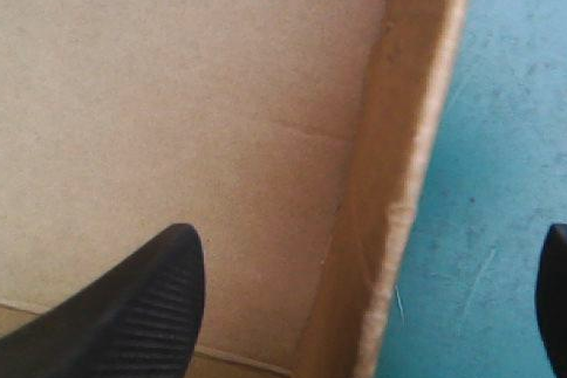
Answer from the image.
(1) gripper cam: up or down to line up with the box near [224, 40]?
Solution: Up
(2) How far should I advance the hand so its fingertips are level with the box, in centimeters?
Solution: 8.5 centimeters
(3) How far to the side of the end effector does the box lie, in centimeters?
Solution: 4.7 centimeters left
